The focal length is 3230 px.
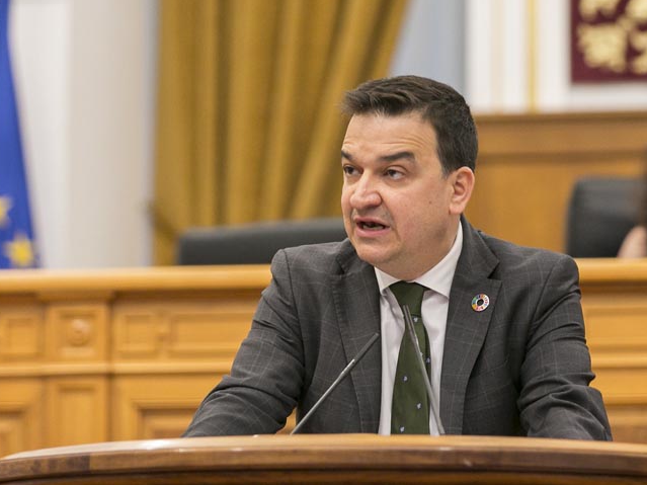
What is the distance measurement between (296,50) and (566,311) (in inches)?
309

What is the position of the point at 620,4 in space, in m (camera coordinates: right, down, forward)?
(1.14, -0.92, 12.41)

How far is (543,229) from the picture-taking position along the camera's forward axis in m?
11.5

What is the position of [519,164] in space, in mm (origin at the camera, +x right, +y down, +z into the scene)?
(705, -280, 11587)

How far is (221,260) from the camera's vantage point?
28.5ft

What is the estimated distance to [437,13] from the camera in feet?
43.0

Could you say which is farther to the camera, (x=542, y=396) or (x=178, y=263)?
(x=178, y=263)

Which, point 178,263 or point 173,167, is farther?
point 173,167

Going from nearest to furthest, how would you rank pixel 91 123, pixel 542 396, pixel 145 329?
pixel 542 396 → pixel 145 329 → pixel 91 123

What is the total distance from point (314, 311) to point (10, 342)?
275 cm

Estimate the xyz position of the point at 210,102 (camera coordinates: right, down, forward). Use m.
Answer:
(-0.46, -0.57, 13.06)

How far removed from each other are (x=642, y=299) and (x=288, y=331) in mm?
2503

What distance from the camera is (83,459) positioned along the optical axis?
3.86 metres

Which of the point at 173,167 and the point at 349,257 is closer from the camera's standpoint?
the point at 349,257

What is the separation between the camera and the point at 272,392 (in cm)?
502

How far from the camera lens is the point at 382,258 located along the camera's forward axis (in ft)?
16.7

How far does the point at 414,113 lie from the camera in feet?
16.8

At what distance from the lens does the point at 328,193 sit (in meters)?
13.0

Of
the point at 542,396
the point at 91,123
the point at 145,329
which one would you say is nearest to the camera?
the point at 542,396

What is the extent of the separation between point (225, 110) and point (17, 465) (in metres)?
9.28

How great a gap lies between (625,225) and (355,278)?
4.14 metres

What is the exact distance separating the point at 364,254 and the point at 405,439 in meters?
1.29

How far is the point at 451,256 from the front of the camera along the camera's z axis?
526 centimetres
